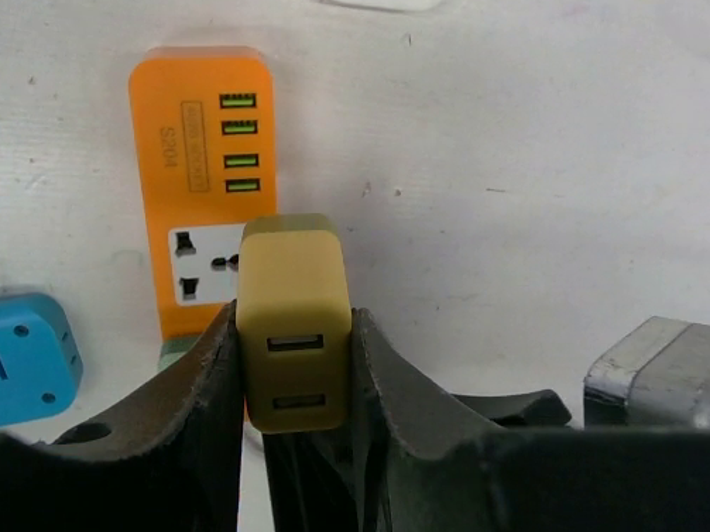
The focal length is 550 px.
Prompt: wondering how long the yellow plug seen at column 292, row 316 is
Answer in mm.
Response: 54 mm

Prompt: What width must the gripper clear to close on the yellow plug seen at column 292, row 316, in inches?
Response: 1.0 in

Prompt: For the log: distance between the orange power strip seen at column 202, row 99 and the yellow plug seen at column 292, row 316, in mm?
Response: 99 mm

